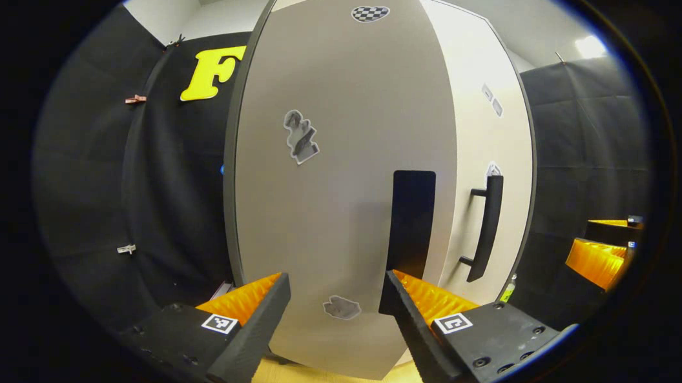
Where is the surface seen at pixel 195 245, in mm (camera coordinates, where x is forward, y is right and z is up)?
(714, -633, -282)

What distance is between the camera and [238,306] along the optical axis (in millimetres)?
89

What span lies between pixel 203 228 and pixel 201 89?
2.256 feet

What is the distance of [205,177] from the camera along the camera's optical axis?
0.707 m

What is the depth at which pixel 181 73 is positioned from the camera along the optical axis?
58.3cm

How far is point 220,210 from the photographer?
742 millimetres

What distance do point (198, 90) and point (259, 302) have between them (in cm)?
96.6

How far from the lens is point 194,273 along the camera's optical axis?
2.362ft

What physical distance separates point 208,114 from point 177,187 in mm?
374

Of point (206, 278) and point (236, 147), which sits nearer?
point (236, 147)

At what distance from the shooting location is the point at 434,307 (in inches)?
3.44

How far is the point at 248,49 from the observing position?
23.1cm

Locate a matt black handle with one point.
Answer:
(411,221)

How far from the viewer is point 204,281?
0.738m

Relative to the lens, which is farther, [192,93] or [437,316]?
[192,93]

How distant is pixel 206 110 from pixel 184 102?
136 mm

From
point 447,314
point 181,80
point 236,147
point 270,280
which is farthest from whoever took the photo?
point 181,80

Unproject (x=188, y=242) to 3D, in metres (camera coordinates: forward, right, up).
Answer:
(0.702, -0.662, -0.267)
